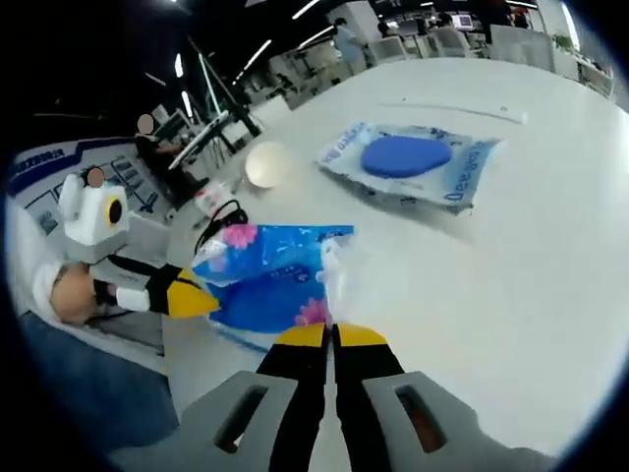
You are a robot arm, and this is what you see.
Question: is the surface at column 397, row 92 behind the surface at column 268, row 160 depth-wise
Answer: yes

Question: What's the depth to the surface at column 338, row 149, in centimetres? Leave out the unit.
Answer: 26.7

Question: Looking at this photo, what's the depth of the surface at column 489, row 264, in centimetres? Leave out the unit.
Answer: 10.6

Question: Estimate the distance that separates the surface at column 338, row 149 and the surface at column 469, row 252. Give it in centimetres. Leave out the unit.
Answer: 21.0

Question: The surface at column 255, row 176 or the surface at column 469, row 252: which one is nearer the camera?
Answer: surface at column 469, row 252

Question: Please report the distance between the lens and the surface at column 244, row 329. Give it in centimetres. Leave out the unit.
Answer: 14.8

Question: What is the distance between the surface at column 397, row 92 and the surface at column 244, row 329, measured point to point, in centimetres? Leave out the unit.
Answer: 51.1

